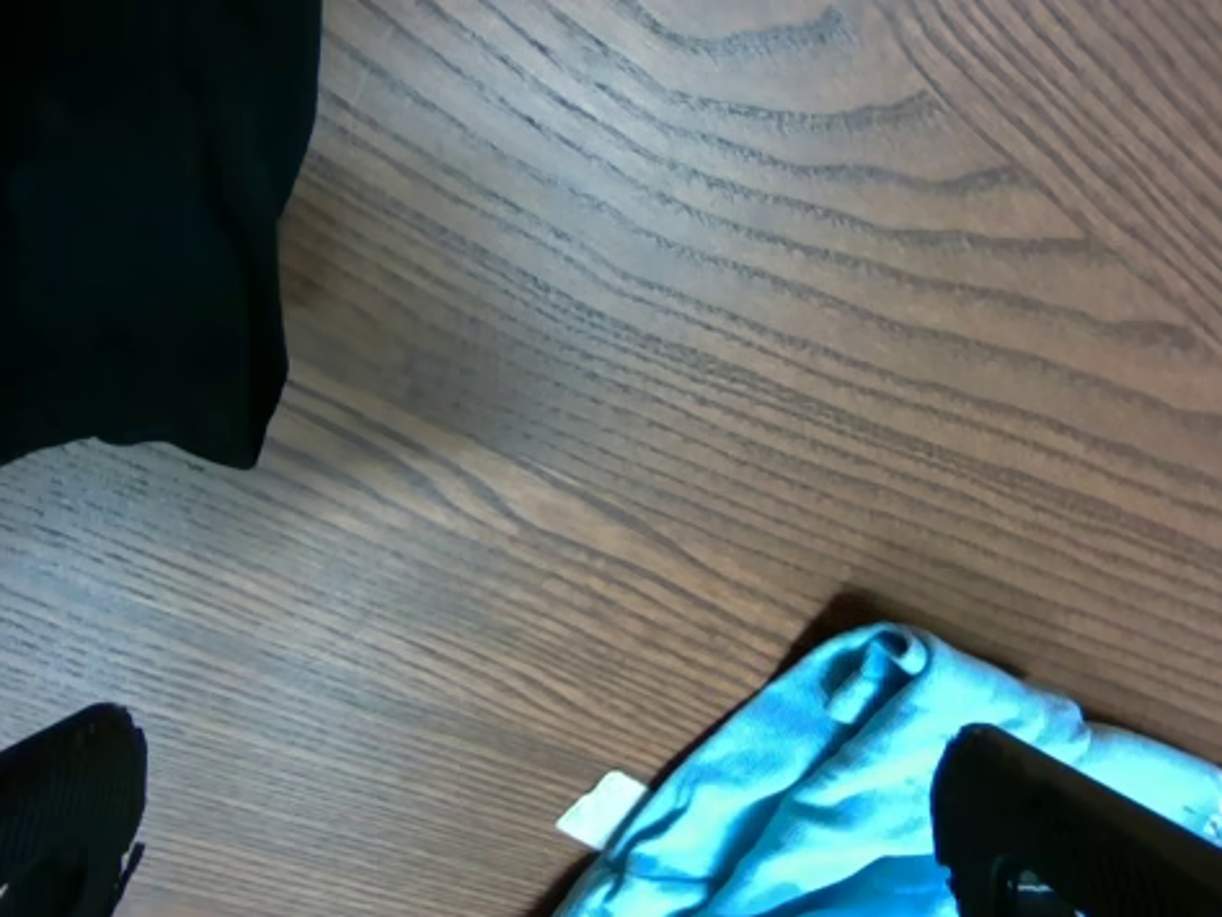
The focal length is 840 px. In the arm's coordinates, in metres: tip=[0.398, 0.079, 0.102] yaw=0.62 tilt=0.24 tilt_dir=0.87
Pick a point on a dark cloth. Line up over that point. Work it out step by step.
Dark cloth: at (138, 89)
Spot straight below the gripper: (431, 420)
Offset right in the picture ≈ -0.040 m
Offset up in the picture ≈ 0.069 m
Picture right, in the arm's axes = (cos(yaw), sin(yaw)) = (cos(0.62), sin(0.62)) = (0.814, 0.581)
Picture up, in the arm's axes = (-sin(yaw), cos(yaw)) = (-0.581, 0.814)
Move = offset right × picture right + offset up × picture up = -0.040 × (0.814, 0.581) + 0.069 × (-0.581, 0.814) = (-0.073, 0.033) m
Goal = tip + move = (0.398, 0.079) + (-0.073, 0.033) = (0.325, 0.112) m
Length of the move = √((-0.073)² + 0.033²) = 0.080 m
Lined up already (within 0.02 m)? 0.080 ≥ 0.02, so no
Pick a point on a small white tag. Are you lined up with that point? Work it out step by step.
Small white tag: at (590, 820)
Spot straight below the gripper: (431, 420)
Offset right in the picture ≈ 0.043 m
Offset up in the picture ≈ -0.134 m
Picture right, in the arm's axes = (cos(yaw), sin(yaw)) = (cos(0.62), sin(0.62)) = (0.814, 0.581)
Picture up, in the arm's axes = (-sin(yaw), cos(yaw)) = (-0.581, 0.814)
Move = offset right × picture right + offset up × picture up = 0.043 × (0.814, 0.581) + (-0.134) × (-0.581, 0.814) = (0.113, -0.084) m
Goal = tip + move = (0.398, 0.079) + (0.113, -0.084) = (0.511, -0.005) m
Length of the move = √(0.113² + (-0.084)²) = 0.141 m
Lined up (within 0.02 m)? 0.141 ≥ 0.02, so no
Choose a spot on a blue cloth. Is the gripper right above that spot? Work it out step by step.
Blue cloth: at (781, 830)
Spot straight below the gripper: (431, 420)
Offset right in the picture ≈ 0.098 m
Offset up in the picture ≈ -0.133 m
Picture right, in the arm's axes = (cos(yaw), sin(yaw)) = (cos(0.62), sin(0.62)) = (0.814, 0.581)
Picture up, in the arm's axes = (-sin(yaw), cos(yaw)) = (-0.581, 0.814)
Move = offset right × picture right + offset up × picture up = 0.098 × (0.814, 0.581) + (-0.133) × (-0.581, 0.814) = (0.157, -0.051) m
Goal = tip + move = (0.398, 0.079) + (0.157, -0.051) = (0.555, 0.028) m
Length of the move = √(0.157² + (-0.051)²) = 0.165 m
Lined up (within 0.02 m)? 0.165 ≥ 0.02, so no
